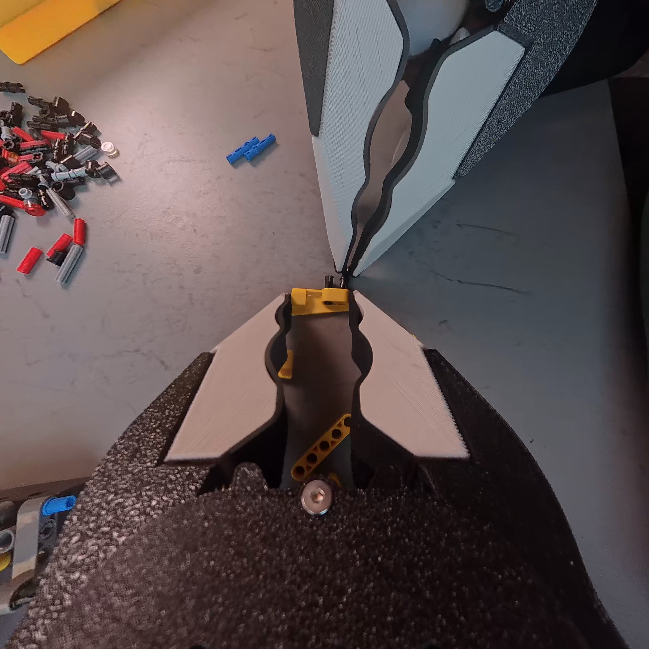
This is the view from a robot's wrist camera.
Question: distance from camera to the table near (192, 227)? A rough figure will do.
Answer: About 17cm.

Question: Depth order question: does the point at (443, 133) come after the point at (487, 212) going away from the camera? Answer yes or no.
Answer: No.

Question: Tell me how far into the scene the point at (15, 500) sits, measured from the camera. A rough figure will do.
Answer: About 11cm.

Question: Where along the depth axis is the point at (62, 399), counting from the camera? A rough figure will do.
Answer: About 14cm.

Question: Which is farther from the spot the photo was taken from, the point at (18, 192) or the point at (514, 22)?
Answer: The point at (18, 192).

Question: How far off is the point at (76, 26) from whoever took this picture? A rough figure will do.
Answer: About 20cm.

